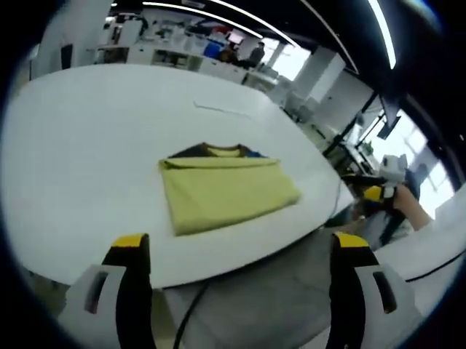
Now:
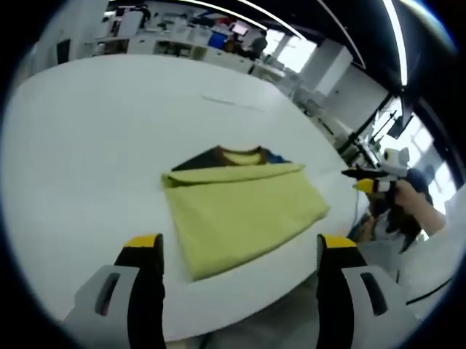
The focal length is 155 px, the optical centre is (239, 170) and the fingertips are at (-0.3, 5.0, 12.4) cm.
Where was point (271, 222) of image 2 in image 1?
[244, 199]
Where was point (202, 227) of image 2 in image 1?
[187, 197]
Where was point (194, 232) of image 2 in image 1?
[180, 199]
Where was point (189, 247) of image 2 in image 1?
[176, 209]
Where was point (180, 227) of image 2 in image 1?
[170, 197]
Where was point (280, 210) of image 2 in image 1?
[253, 191]
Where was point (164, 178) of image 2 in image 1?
[161, 162]
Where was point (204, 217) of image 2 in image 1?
[189, 191]
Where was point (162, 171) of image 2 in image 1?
[159, 158]
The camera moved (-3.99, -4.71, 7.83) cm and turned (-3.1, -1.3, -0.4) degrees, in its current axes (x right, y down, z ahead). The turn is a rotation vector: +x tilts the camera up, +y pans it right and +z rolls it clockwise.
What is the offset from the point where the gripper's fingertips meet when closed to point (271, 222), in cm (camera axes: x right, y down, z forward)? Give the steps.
Same point in image 1: (244, 199)
Lens distortion: small
Corrected for the turn = (244, 199) rotated by (3.1, 1.3, 0.4) degrees = (247, 190)
Parallax in y = 190 − 222 = -32 px
Pixels from centre = 190 − 170 = 20 px
Depth = (focal length × move down − pixels from centre × move ahead) / parallax = (155 × (-4.71) − 20 × 7.83) / (-32) = (-730.05 − 156.6) / (-32) = -886.65 / (-32) = 27.7 cm
Right of the camera ≈ 6.2 cm
Down from the camera ≈ 9.7 cm
Offset = (right, down, depth) − fingertips = (6.2, 9.7, 27.7) − (-0.3, 5.0, 12.4) = (6.5, 4.7, 15.3) cm
Would the fingertips close on that exact spot? no
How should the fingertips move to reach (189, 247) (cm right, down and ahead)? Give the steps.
Same point in image 1: (176, 209)
Lens distortion: too large to triangulate
Depth by eye ≈ 17.6 cm
Right of the camera ≈ -6.4 cm
Down from the camera ≈ 10.0 cm
Offset = (right, down, depth) − fingertips = (-6.4, 10.0, 17.6) − (-0.3, 5.0, 12.4) = (-6.1, 5.0, 5.2) cm
Would the fingertips close on that exact spot? no
